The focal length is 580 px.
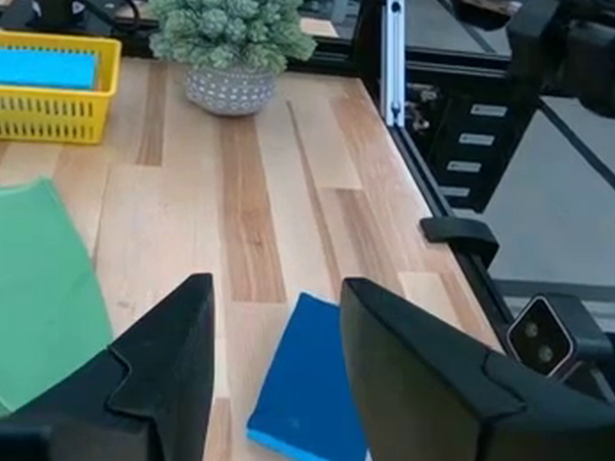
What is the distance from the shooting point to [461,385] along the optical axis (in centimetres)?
6.8

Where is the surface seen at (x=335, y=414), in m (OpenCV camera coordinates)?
(0.015, 0.104, 0.336)

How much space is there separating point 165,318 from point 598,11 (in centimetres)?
40.0

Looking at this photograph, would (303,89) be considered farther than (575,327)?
Yes

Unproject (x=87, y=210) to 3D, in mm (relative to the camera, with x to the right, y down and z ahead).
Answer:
(-175, -16, 439)

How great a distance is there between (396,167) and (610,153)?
2.728 meters

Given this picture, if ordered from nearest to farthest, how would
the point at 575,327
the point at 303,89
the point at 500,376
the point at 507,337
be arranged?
1. the point at 500,376
2. the point at 575,327
3. the point at 507,337
4. the point at 303,89

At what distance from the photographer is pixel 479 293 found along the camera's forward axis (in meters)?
0.458

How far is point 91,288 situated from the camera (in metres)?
0.375

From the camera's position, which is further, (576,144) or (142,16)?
(576,144)

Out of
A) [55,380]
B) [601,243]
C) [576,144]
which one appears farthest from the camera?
[576,144]

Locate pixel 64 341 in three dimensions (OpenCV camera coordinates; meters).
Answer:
(-0.149, 0.068, 0.339)

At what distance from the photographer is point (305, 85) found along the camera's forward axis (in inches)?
27.44

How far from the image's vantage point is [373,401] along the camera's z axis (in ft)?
0.300

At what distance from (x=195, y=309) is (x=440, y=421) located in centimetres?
3.7

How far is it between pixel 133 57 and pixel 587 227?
7.076ft

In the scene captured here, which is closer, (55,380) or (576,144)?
(55,380)

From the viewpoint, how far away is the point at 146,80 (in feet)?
2.058

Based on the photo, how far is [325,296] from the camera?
420 mm

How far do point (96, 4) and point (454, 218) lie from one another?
0.474 m

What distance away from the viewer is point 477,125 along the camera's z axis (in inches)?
31.92

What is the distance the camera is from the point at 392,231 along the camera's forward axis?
1.635ft

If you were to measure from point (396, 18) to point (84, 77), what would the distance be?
0.371 m
